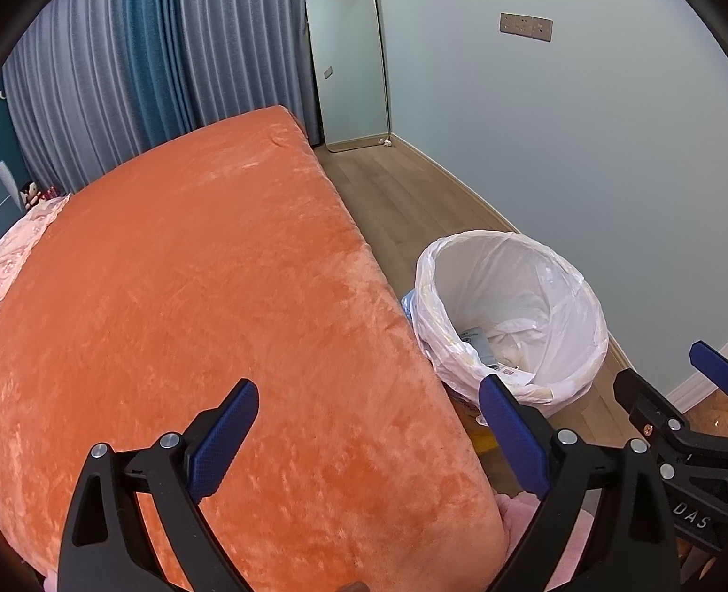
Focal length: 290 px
Find the orange plush blanket and give the pixel. (Use 'None' if it's out of view.)
(201, 296)
How far away does the liner sit from the point where this was shot? (Use 'None' if it's out of view.)
16.3 in
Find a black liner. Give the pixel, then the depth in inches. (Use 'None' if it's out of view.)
None
the depth at pixel (419, 214)?
50.9 in
